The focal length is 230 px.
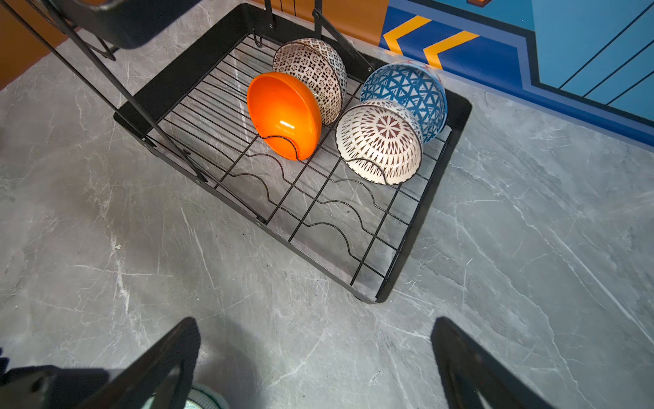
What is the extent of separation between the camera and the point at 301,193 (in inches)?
13.30

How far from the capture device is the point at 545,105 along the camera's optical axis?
0.415 metres

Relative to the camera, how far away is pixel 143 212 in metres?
0.332

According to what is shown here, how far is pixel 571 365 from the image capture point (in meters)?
0.262

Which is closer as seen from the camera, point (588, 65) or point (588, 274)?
point (588, 274)

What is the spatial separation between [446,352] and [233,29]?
50.1 centimetres

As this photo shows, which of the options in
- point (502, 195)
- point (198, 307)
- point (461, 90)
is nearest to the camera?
point (198, 307)

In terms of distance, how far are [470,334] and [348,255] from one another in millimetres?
166

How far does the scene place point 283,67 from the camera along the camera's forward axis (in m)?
0.303

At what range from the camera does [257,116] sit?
33.1cm

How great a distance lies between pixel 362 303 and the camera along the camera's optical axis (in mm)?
286

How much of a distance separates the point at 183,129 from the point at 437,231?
1.319ft

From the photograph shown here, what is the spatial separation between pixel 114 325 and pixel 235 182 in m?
0.219

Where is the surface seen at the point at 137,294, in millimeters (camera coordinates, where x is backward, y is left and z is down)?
(-292, 232, 116)

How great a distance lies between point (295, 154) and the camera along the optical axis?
33.9 centimetres

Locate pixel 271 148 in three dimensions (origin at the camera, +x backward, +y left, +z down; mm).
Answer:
(-365, 76, -74)

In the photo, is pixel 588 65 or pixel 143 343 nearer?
pixel 143 343
